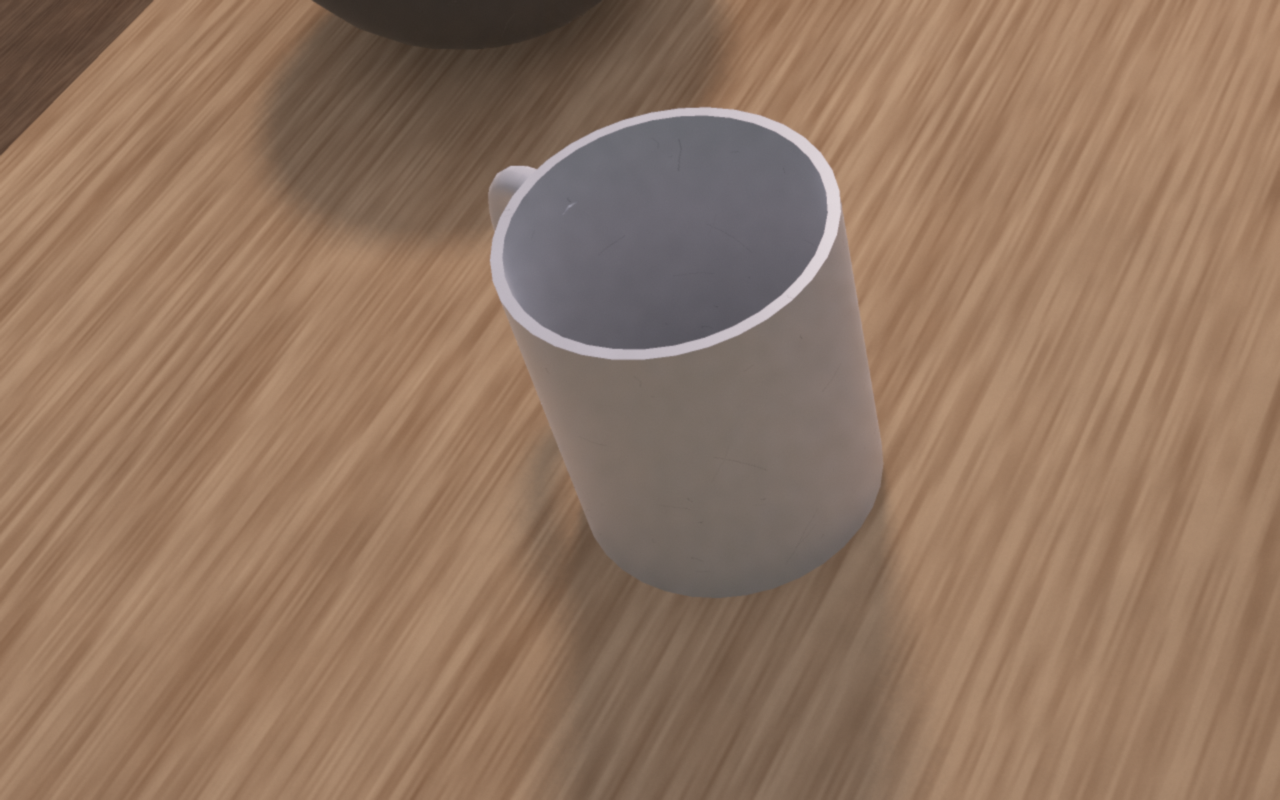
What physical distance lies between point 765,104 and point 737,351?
0.213 meters

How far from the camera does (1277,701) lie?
39.0 cm

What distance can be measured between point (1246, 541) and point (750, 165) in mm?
155

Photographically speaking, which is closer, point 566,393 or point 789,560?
point 566,393

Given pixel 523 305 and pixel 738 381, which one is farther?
pixel 523 305

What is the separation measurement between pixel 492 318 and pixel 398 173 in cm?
8.6

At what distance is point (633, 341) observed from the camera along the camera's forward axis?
1.560 ft

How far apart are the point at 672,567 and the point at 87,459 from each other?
0.203 metres

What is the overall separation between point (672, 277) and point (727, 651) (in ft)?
0.343

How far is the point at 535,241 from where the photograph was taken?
425mm

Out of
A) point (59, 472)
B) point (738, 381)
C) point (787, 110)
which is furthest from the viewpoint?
point (787, 110)

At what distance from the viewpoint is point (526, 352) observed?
399 mm

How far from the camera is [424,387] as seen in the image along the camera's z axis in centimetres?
51.5

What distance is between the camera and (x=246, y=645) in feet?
1.525

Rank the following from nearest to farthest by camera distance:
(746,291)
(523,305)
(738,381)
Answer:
(738,381)
(523,305)
(746,291)

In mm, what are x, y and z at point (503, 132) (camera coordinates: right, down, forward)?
(-47, -93, 587)

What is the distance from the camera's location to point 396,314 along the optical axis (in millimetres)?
538

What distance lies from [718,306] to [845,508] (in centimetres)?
7.4

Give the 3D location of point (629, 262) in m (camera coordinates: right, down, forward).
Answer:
(-0.003, -0.037, 0.456)

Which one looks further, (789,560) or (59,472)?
(59,472)

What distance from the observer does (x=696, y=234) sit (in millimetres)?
454

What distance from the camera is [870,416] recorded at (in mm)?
436

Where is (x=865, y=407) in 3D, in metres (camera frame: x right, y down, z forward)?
(0.057, 0.002, 0.429)
